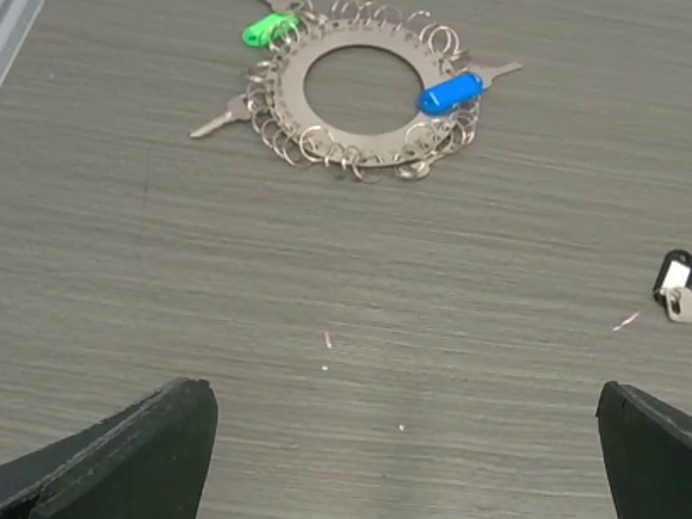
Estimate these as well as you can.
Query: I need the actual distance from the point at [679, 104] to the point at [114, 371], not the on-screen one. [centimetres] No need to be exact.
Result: Looks like 44 cm.
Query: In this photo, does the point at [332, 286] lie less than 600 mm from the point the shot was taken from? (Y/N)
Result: Y.
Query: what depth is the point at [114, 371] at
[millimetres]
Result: 375 mm or so.
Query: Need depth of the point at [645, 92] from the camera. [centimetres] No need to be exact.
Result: Looks like 50 cm.
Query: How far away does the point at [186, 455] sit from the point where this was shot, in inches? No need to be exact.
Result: Estimated at 5 in.
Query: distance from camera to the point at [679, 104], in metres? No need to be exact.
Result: 0.50 m.
